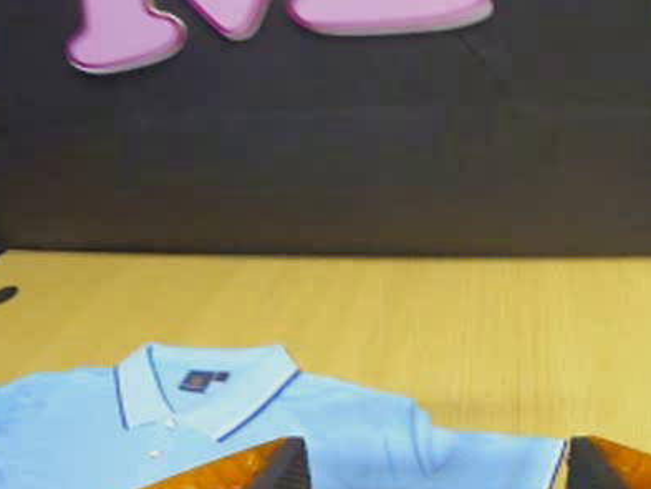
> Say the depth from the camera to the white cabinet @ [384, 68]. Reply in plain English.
I don't see a white cabinet.
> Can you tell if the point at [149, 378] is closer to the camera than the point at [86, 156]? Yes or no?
yes
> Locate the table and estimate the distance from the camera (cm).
[530, 325], 48 centimeters
